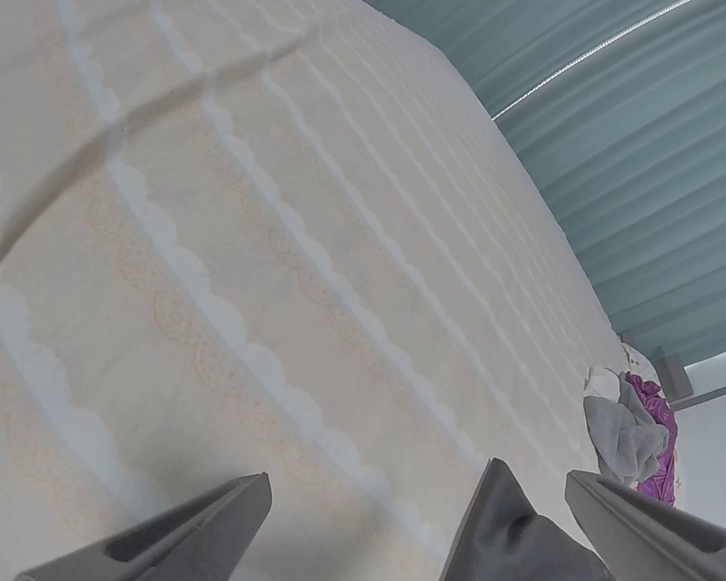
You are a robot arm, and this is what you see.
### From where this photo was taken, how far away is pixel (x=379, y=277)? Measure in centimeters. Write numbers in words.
Twenty-four centimetres.

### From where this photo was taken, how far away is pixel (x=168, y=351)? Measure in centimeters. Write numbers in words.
Thirteen centimetres.

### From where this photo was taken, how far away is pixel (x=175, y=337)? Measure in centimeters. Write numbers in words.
Thirteen centimetres.

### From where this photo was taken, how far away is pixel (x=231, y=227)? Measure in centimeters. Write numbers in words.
Seventeen centimetres.

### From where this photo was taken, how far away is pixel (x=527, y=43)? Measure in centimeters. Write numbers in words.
One hundred fourteen centimetres.

